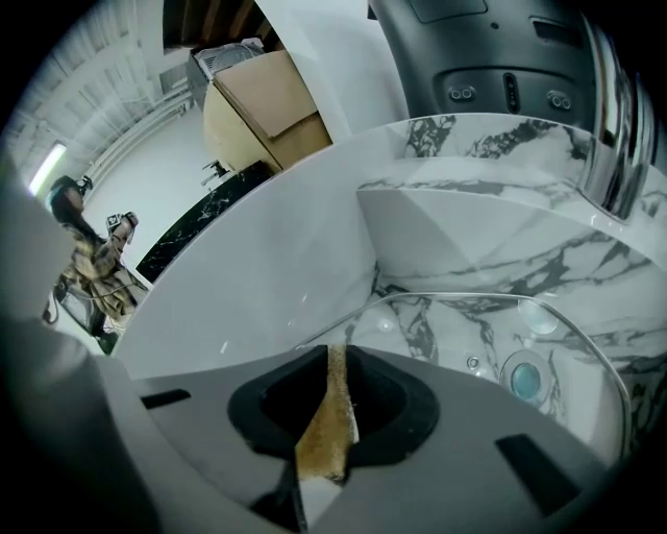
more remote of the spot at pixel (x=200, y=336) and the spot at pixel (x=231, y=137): spot at pixel (x=231, y=137)
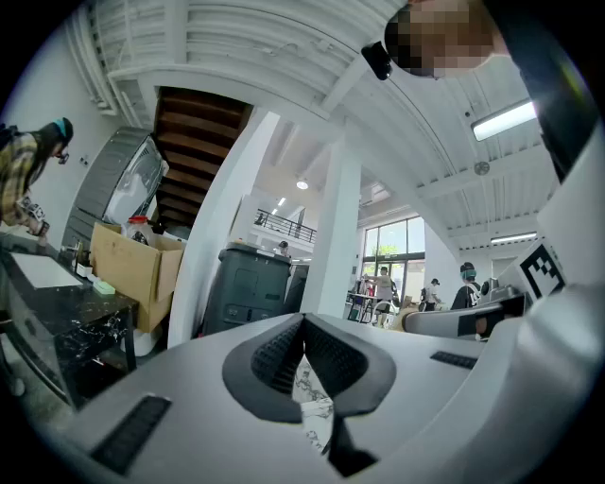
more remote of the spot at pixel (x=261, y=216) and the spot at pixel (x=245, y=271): spot at pixel (x=261, y=216)
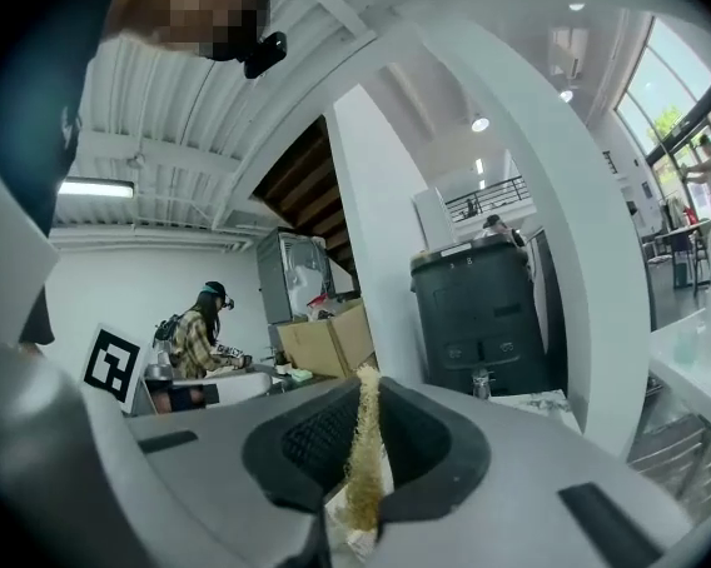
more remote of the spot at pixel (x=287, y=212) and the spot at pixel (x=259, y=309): spot at pixel (x=259, y=309)
